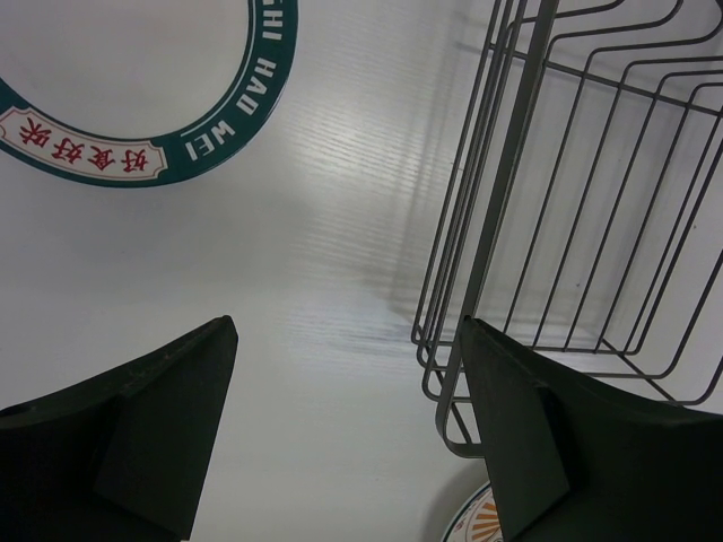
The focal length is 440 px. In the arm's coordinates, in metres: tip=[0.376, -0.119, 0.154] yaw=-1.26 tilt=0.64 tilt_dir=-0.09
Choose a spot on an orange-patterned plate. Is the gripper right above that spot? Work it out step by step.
Orange-patterned plate: pixel (476, 524)
Going straight down, the gripper lands at: (292, 241)
Error right in the picture ≈ 0.157 m
Error up in the picture ≈ -0.286 m
Picture right, in the arm's axes = (cos(yaw), sin(yaw)) = (cos(-1.26), sin(-1.26)) = (0.306, -0.952)
Picture up, in the arm's axes = (-sin(yaw), cos(yaw)) = (0.952, 0.306)
Move = error right × picture right + error up × picture up = 0.157 × (0.306, -0.952) + (-0.286) × (0.952, 0.306) = (-0.224, -0.237) m
New position = tip + move = (0.376, -0.119) + (-0.224, -0.237) = (0.152, -0.356) m
Distance to move = √((-0.224)² + (-0.237)²) = 0.326 m
Lined up (within 0.02 m)? 0.326 ≥ 0.02, so no
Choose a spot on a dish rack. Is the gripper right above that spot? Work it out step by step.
Dish rack: pixel (578, 236)
Going straight down, the gripper lands at: (292, 241)
Error right in the picture ≈ 0.214 m
Error up in the picture ≈ -0.010 m
Picture right, in the arm's axes = (cos(yaw), sin(yaw)) = (cos(-1.26), sin(-1.26)) = (0.306, -0.952)
Picture up, in the arm's axes = (-sin(yaw), cos(yaw)) = (0.952, 0.306)
Move = error right × picture right + error up × picture up = 0.214 × (0.306, -0.952) + (-0.010) × (0.952, 0.306) = (0.056, -0.207) m
New position = tip + move = (0.376, -0.119) + (0.056, -0.207) = (0.432, -0.326) m
Distance to move = √(0.056² + (-0.207)²) = 0.214 m
Lined up (within 0.02 m)? 0.214 ≥ 0.02, so no
